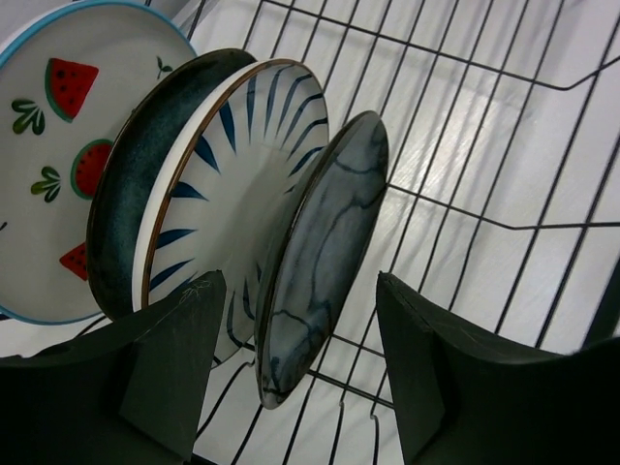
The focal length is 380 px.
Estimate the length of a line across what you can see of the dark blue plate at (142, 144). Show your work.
True span ≈ 14.8 cm
Edges: (92, 291), (208, 53)
Span in pixels = √((208 - 92)² + (291 - 53)²) = 265 px
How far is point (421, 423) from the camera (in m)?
0.086
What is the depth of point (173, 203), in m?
0.172
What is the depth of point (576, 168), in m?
0.324
